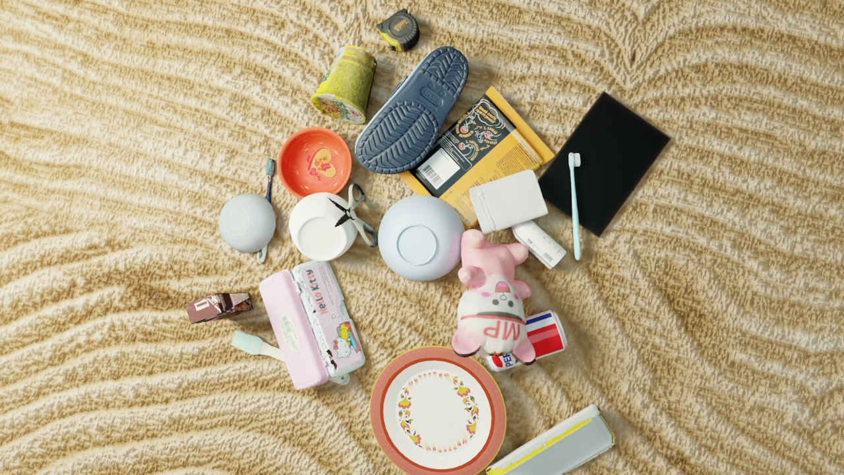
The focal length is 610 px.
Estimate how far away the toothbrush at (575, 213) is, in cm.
101.2
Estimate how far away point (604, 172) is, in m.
1.022
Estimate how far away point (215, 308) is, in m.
0.983
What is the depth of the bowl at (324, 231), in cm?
100.9
